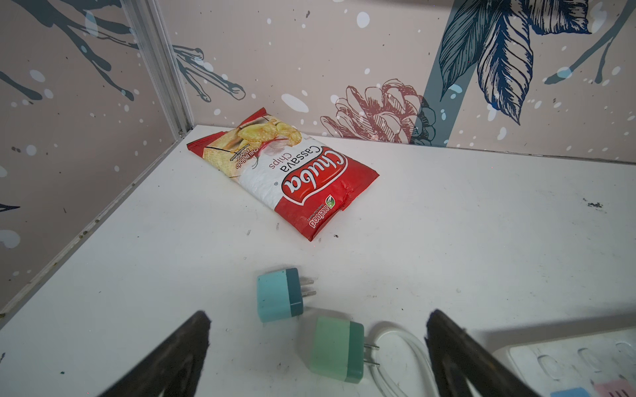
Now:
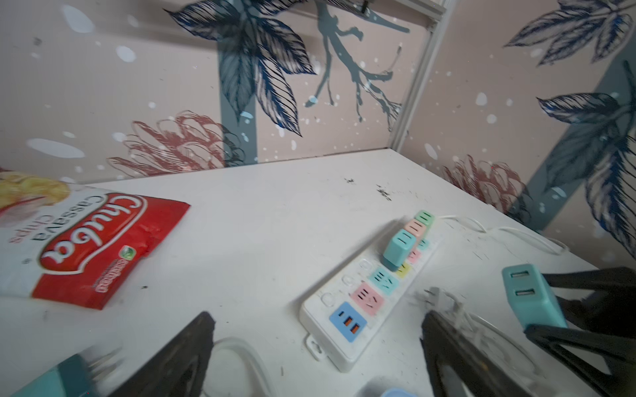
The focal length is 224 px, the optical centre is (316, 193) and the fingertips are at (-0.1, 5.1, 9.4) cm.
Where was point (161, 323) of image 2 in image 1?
[346, 274]
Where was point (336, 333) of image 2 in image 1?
out of view
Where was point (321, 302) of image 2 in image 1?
[538, 364]
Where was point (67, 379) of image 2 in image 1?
[289, 283]
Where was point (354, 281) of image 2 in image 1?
[603, 367]
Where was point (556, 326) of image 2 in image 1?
out of view
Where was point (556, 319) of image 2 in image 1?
out of view
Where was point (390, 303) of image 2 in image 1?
out of view
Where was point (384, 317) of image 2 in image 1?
out of view
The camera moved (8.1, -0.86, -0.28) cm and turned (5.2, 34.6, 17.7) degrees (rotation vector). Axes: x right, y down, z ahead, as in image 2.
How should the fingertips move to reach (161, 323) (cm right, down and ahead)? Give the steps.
Match in image 1: (346, 274)
Lens distortion: small
With the camera's turn undone = (346, 274) rotated by (-5.2, -34.6, -17.7) degrees = (234, 313)
Shift in x = 234 − 161 = 73 px
Pixels from centre = 234 − 316 = -82 px
Depth = (focal length × move right − pixels from centre × move ahead) ÷ shift = (224 × 8.1 − (-82) × (-0.28)) ÷ 73 = (1814.4 − 22.96) ÷ 73 = 1791.44 ÷ 73 = 24.5 cm
Right of the camera ≈ -17.1 cm
Down from the camera ≈ 13.3 cm
From the fingertips = (right, down, depth) − fingertips = (-17.1, 13.3, 24.5) − (-0.1, 5.1, 9.4) = (-17.0, 8.2, 15.1) cm
If I closed now, would that point be between the fingertips? no
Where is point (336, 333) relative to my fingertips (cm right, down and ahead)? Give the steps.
Match in image 1: out of view, so can't triangulate
Depth by eye ≈ 24.4 cm
Right of the camera ≈ 2.2 cm
Down from the camera ≈ 14.3 cm
From the fingertips = (right, down, depth) − fingertips = (2.2, 14.3, 24.4) − (-0.1, 5.1, 9.4) = (2.3, 9.2, 15.0) cm
If I closed now, would that point be between the fingertips? no
